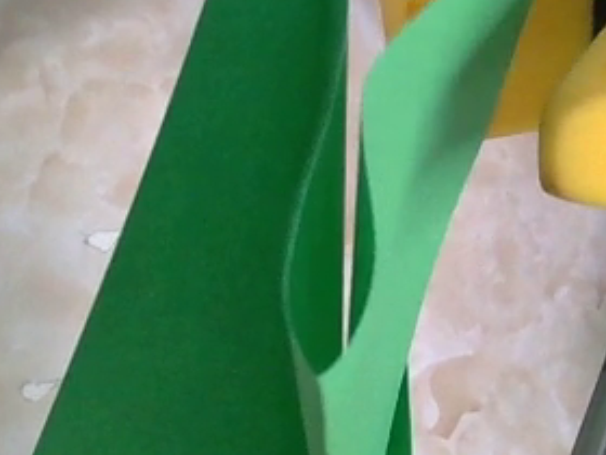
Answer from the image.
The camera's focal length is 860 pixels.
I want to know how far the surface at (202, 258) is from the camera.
Roughly 110 mm from the viewpoint.
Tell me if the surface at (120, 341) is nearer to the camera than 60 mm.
No.
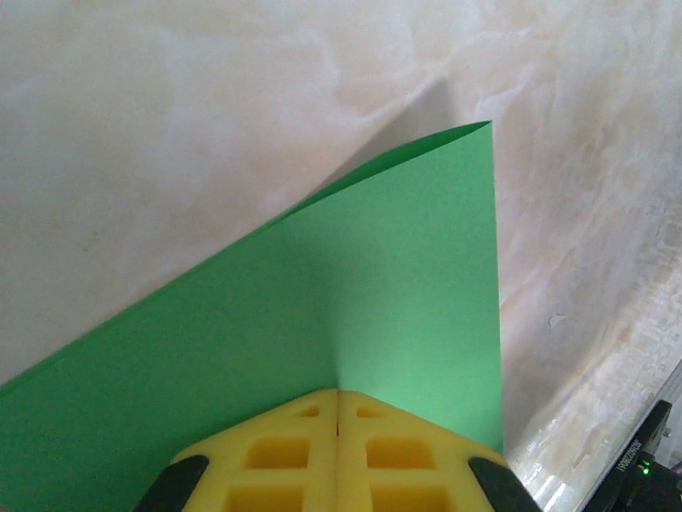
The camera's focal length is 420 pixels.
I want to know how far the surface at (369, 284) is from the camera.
Roughly 86 mm from the viewpoint.
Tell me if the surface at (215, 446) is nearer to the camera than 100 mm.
Yes.
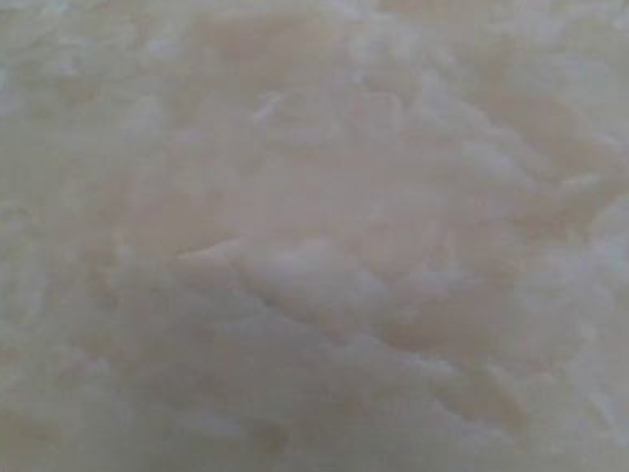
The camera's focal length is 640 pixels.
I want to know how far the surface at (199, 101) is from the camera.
Roughly 253 mm from the viewpoint.
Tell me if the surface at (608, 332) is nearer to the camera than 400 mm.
Yes.
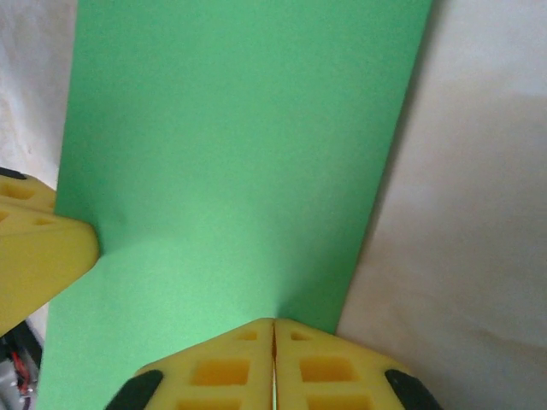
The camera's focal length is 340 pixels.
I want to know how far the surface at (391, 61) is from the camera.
Roughly 58 mm from the viewpoint.
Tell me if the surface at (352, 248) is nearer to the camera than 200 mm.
Yes.
